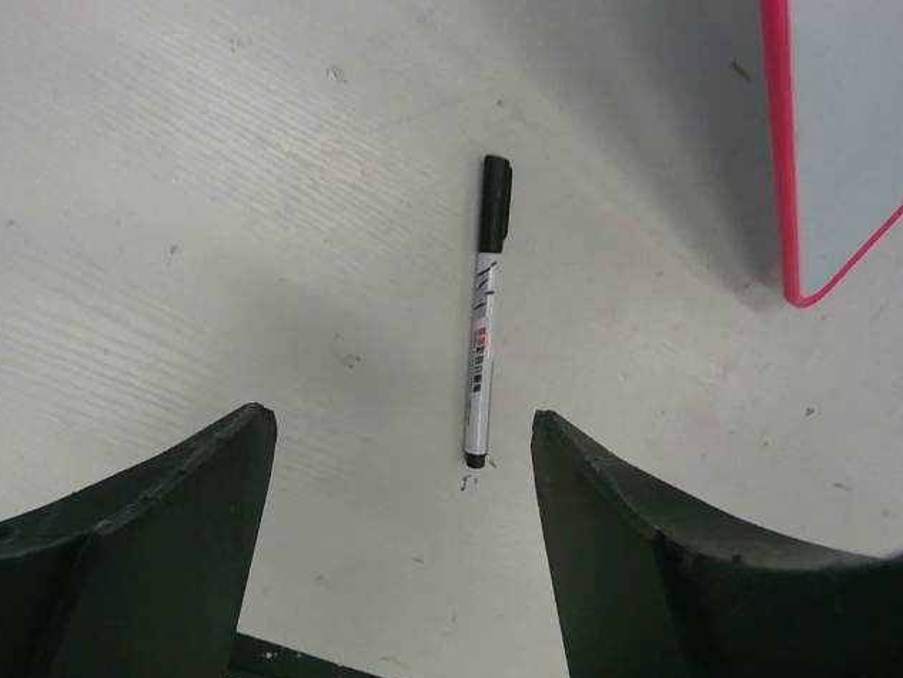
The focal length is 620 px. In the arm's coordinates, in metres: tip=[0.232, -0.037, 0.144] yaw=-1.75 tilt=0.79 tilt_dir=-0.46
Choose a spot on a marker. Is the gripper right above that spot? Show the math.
Marker: at (482, 321)
Going straight down, the gripper lands at: (332, 349)
Error right in the image ~ 0.067 m
Error up in the image ~ 0.012 m
Image right, in the arm's axes = (cos(yaw), sin(yaw)) = (cos(-1.75), sin(-1.75)) = (-0.178, -0.984)
Image up, in the arm's axes = (-sin(yaw), cos(yaw)) = (0.984, -0.178)
Move = error right * image right + error up * image up = 0.067 * (-0.178, -0.984) + 0.012 * (0.984, -0.178) = (0.000, -0.068) m
Goal = tip + move = (0.232, -0.037) + (0.000, -0.068) = (0.232, -0.105) m
Length of the move = sqrt(0.000**2 + (-0.068)**2) = 0.068 m
Lined up (within 0.02 m)? 0.068 >= 0.02, so no
